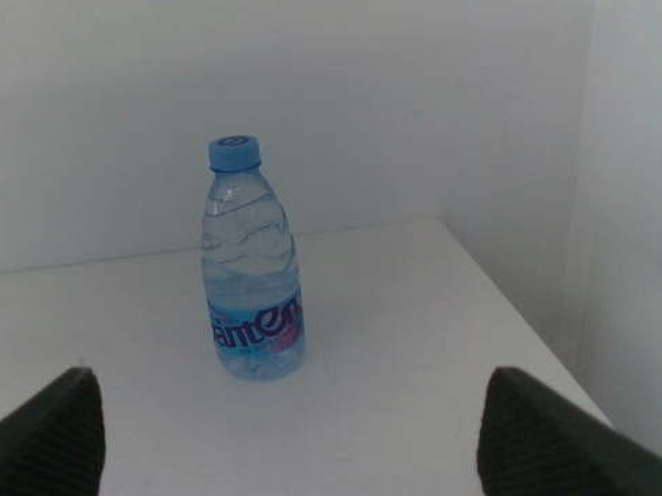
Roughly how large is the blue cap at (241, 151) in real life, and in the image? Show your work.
Actual size ≈ 3.0 cm
Edge pixels: (210, 157), (259, 149)
Apparent size = √((259 - 210)² + (157 - 149)²) = 50 px
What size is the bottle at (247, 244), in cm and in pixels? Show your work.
Actual size ≈ 16.5 cm
Edge pixels: (237, 137), (260, 378)
Apparent size = √((260 - 237)² + (378 - 137)²) = 242 px
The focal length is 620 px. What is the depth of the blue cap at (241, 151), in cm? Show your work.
Distance from the camera = focal length × actual size / apparent size = 620 × 3.0 / 50 = 37.2 cm
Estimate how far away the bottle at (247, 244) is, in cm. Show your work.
Distance from the camera = focal length × actual size / apparent size = 620 × 16.5 / 242 = 42.3 cm
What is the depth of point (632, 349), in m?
0.581
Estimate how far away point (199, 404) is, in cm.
42.1
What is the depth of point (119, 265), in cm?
64.4
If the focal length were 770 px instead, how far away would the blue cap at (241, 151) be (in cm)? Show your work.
Distance from the camera = focal length × actual size / apparent size = 770 × 3.0 / 50 = 46.2 cm
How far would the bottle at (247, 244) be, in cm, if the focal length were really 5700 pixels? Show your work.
Distance from the camera = focal length × actual size / apparent size = 5700 × 16.5 / 242 = 388.6 cm
